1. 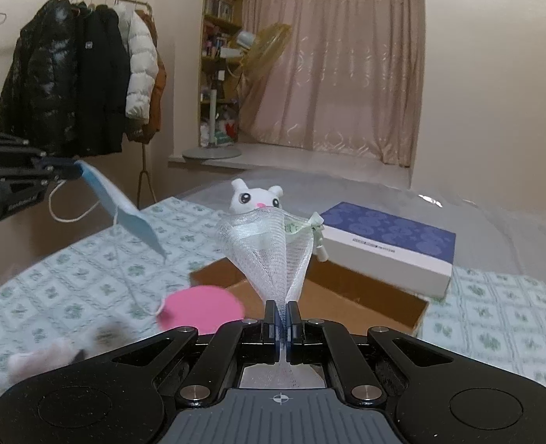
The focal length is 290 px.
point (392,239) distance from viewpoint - 62.9 centimetres
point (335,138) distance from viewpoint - 210.3 centimetres
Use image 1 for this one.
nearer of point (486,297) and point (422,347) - point (422,347)
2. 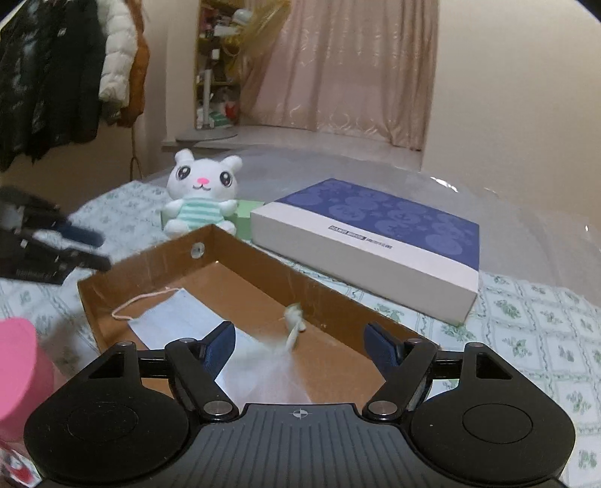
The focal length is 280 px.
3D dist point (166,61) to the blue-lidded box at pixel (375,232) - 167.6 centimetres
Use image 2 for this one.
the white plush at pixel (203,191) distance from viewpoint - 42.4 centimetres
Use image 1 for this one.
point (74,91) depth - 82.9 centimetres
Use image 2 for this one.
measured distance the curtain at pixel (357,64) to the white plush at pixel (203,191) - 170.5 centimetres
